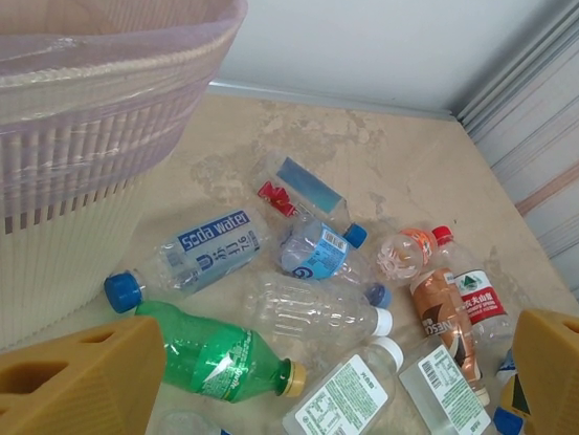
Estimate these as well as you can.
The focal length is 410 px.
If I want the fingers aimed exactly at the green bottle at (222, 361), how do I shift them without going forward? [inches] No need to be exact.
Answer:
left 4; down 8
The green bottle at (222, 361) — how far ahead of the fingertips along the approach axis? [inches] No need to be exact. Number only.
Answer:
6
